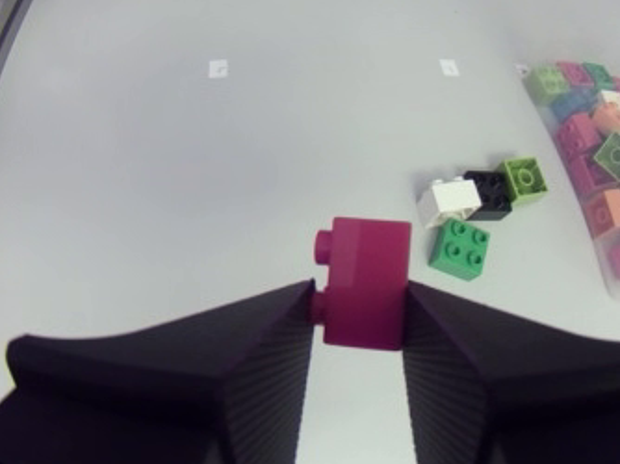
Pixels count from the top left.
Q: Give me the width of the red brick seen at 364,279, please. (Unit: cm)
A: Around 2.0 cm.
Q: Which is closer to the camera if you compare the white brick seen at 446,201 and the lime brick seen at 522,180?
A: The white brick.
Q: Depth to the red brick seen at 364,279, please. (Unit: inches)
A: Around 4.0 in.
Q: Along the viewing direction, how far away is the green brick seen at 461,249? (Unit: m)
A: Around 0.263 m.
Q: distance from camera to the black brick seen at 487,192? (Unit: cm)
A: Around 29.1 cm.
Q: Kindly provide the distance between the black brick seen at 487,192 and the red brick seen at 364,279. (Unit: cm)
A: Around 20.9 cm.
